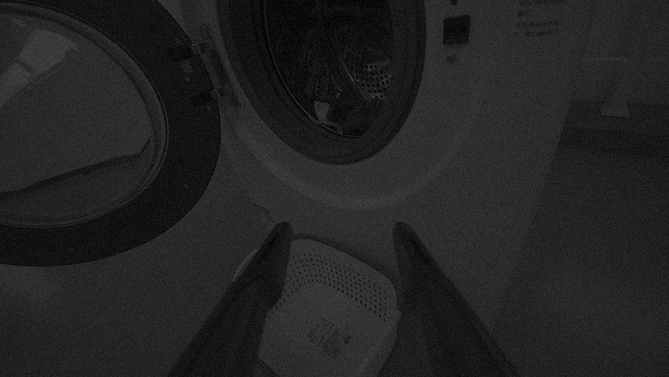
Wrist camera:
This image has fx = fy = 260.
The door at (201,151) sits four hundred seventy-five millimetres from the camera.
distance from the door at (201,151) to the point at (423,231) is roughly four hundred ten millimetres
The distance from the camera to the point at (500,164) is two hundred forty-seven millimetres.
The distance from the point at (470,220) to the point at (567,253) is three hundred ninety-seven millimetres.
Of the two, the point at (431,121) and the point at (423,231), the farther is the point at (423,231).
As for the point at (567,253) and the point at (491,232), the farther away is the point at (567,253).
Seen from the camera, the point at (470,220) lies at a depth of three hundred four millimetres.
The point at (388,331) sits three hundred twenty-seven millimetres from the camera.
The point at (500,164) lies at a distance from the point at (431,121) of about eighty-three millimetres.
